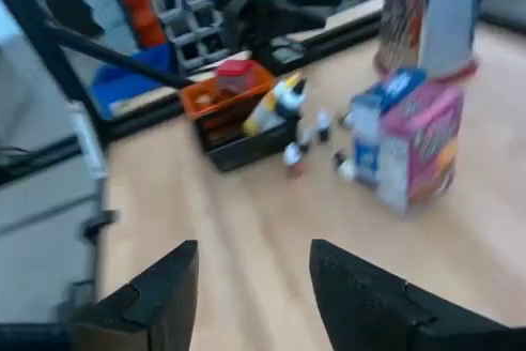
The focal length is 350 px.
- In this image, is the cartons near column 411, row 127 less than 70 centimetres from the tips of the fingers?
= yes
